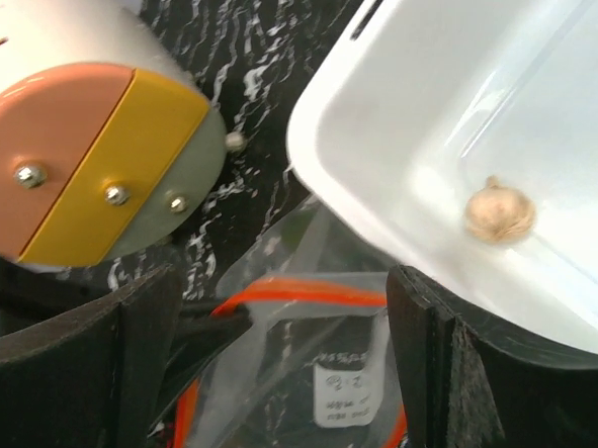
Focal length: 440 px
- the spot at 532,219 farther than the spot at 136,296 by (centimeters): 20.6
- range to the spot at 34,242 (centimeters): 40.2
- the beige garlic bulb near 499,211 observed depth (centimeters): 31.0
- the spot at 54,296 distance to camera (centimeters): 18.6
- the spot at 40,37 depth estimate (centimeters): 33.4
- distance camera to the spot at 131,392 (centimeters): 10.6
